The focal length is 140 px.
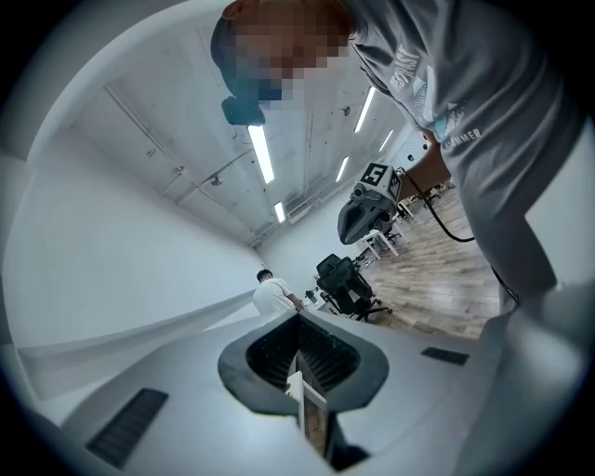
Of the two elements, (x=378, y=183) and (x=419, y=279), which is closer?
(x=378, y=183)

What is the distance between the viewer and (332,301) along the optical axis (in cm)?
167.6

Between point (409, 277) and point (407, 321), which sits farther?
point (409, 277)

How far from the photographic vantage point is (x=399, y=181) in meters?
0.25

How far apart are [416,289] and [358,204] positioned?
6.459 ft

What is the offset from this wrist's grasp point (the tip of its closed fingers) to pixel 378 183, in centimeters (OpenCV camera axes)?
(15.5, -16.6, 13.9)

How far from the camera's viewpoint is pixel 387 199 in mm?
251

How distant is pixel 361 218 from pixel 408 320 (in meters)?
1.64

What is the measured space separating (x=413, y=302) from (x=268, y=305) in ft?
5.46

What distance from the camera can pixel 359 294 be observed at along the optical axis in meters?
1.54

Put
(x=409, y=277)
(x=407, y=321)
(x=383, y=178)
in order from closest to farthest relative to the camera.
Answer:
(x=383, y=178) → (x=407, y=321) → (x=409, y=277)

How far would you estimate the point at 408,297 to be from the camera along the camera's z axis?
1458 millimetres

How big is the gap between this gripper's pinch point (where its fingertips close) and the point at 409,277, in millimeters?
2483

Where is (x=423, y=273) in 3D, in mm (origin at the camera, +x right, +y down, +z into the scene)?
(1804, 494, 1591)

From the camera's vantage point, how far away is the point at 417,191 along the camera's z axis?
27.0cm

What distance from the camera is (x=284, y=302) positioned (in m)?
1.24

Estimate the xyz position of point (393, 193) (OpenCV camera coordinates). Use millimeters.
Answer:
(198, -95, 250)

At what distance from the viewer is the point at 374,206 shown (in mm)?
270

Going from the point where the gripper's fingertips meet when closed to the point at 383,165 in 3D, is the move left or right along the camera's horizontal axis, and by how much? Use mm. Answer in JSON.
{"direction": "right", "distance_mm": 168}

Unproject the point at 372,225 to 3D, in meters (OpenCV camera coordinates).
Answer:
(0.159, -0.030, 0.278)

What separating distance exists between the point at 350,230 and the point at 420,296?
1.84 meters

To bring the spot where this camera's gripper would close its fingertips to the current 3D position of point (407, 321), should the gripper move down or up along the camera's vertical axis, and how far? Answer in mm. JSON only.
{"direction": "down", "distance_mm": 820}

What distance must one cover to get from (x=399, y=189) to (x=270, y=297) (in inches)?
50.70

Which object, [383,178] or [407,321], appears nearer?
[383,178]

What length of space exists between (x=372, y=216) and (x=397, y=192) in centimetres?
8.2

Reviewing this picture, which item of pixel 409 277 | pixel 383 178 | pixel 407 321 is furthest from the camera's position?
pixel 409 277

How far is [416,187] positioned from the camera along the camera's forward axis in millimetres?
271
